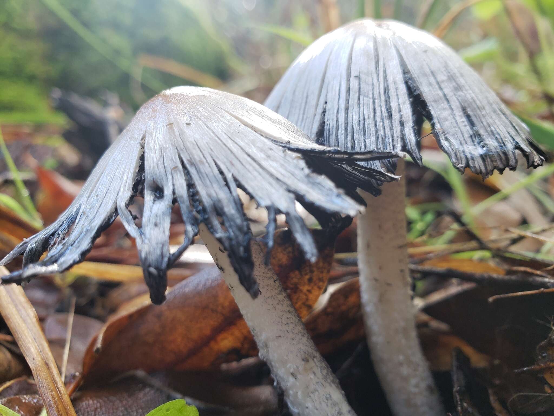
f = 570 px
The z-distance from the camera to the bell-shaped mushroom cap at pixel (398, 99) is 93 mm.
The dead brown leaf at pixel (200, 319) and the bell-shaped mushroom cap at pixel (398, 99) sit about 55 mm from each other.
